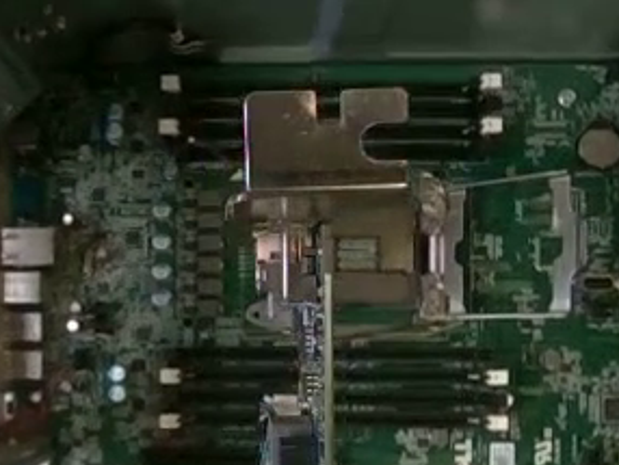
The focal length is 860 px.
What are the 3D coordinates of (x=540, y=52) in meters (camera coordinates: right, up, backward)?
(0.105, 0.081, -0.418)

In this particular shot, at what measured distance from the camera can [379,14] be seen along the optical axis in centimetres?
37.0

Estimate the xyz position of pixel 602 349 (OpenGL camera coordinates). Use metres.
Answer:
(0.137, -0.056, -0.412)

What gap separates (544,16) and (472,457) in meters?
0.197

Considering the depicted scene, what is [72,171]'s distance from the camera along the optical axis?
409 millimetres

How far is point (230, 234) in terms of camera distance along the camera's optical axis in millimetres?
409

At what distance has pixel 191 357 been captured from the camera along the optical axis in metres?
0.394

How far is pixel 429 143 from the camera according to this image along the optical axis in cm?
41.8

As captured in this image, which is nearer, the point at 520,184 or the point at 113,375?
the point at 113,375

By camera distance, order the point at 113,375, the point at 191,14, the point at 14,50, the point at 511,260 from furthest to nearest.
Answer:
the point at 511,260 > the point at 113,375 > the point at 191,14 > the point at 14,50

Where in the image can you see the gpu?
[291,453]

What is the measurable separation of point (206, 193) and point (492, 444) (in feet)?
0.589

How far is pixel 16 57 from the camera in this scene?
321 millimetres

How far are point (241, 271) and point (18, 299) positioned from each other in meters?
0.105

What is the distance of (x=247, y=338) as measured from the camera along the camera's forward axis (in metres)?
0.402

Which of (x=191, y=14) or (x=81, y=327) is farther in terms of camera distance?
(x=81, y=327)

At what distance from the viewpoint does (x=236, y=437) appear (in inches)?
15.55

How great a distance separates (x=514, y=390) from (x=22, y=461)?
0.227 meters
